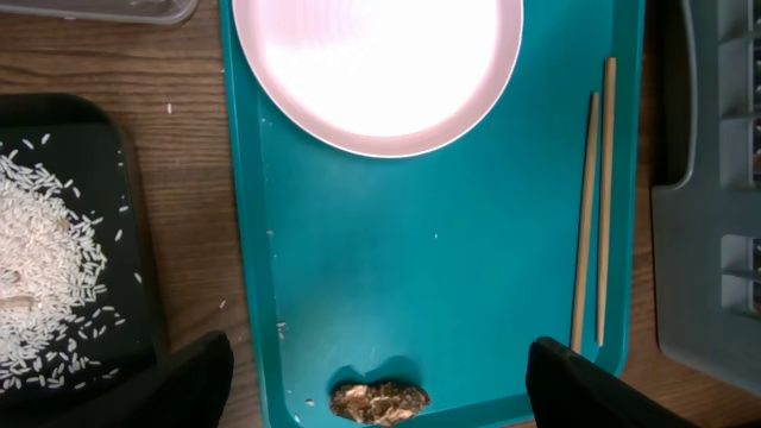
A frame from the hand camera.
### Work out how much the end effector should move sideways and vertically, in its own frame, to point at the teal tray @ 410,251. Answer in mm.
22 right and 78 down

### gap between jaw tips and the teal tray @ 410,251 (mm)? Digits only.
192

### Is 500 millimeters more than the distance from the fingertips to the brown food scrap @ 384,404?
Yes

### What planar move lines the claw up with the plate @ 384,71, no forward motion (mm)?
2 right and 44 up

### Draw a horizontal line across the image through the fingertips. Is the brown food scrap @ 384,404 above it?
No

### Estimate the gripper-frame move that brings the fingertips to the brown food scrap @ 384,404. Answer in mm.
3 right, 170 down and 116 forward

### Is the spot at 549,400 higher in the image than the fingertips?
No

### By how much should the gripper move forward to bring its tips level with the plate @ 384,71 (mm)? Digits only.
205

